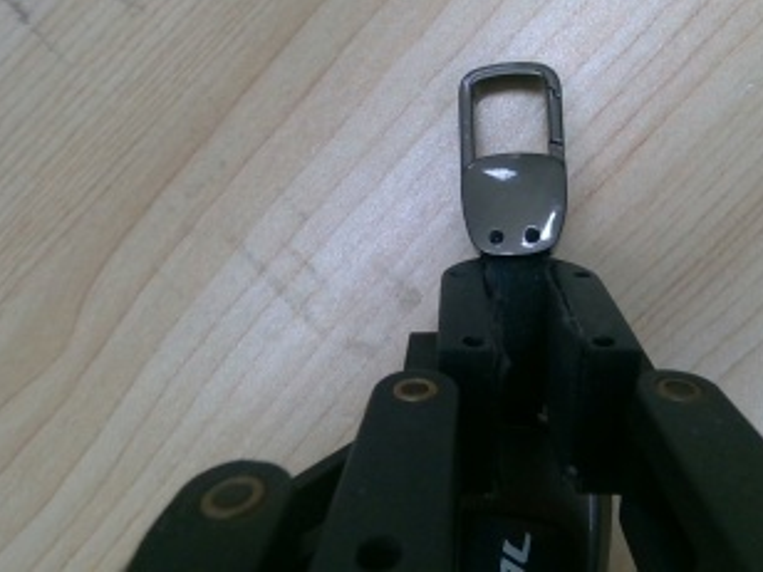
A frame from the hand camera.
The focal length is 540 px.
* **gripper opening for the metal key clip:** 2 cm
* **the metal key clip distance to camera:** 9 cm
